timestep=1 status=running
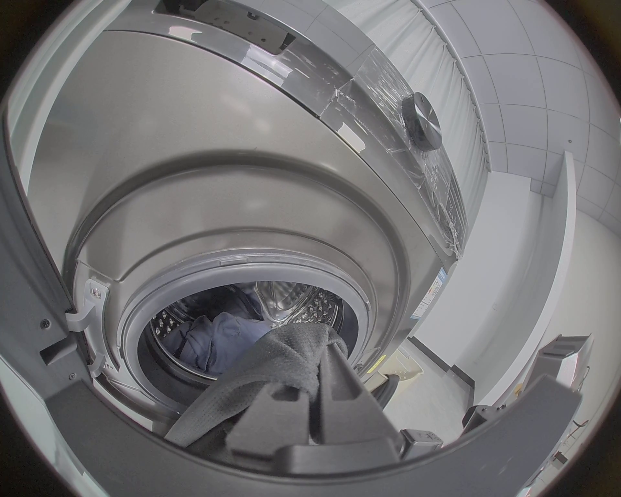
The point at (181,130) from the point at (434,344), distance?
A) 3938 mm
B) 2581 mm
B

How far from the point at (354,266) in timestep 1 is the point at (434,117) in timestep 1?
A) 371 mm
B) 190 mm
B

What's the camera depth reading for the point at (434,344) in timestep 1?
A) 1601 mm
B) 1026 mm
A

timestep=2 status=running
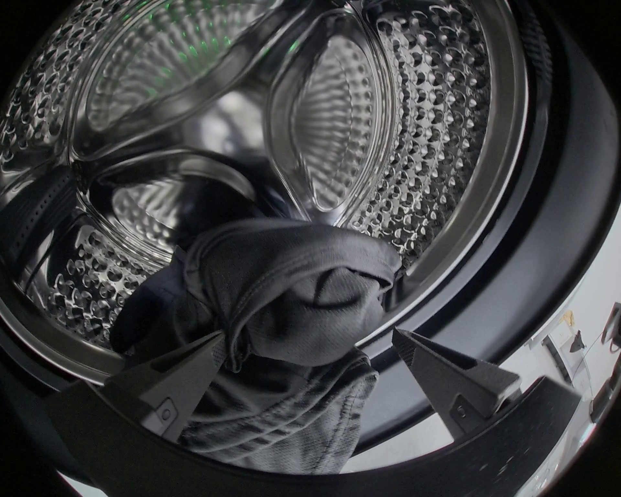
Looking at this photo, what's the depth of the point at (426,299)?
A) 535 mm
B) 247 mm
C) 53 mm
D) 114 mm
D

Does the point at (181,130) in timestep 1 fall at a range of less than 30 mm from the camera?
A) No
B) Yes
A

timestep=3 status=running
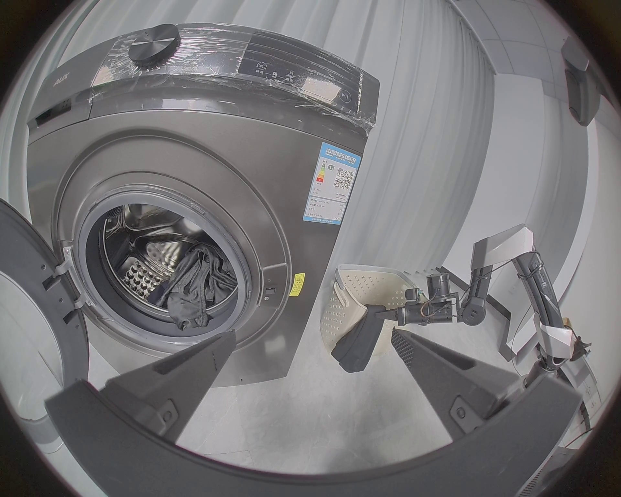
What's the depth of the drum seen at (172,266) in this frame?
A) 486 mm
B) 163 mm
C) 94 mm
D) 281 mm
A

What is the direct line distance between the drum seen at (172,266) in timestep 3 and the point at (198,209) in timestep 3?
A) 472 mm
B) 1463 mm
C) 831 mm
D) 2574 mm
A

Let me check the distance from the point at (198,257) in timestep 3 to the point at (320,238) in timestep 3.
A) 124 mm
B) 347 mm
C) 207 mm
B

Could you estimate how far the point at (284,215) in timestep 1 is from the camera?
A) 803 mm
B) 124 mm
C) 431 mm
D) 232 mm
B

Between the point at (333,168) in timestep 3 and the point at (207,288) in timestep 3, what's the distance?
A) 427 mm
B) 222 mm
A

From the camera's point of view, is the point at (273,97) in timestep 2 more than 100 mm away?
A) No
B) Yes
B

